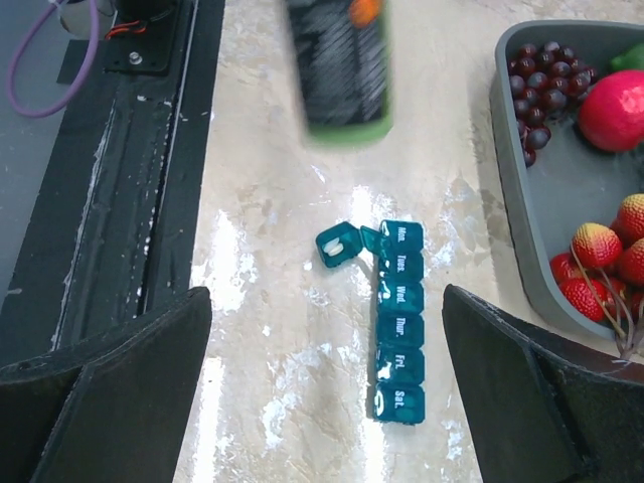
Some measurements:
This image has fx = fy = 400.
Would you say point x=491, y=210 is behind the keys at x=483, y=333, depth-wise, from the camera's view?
Not visible

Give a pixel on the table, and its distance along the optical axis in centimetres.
x=283, y=363, 33.5 cm

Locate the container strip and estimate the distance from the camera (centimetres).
x=399, y=320, 33.0 cm

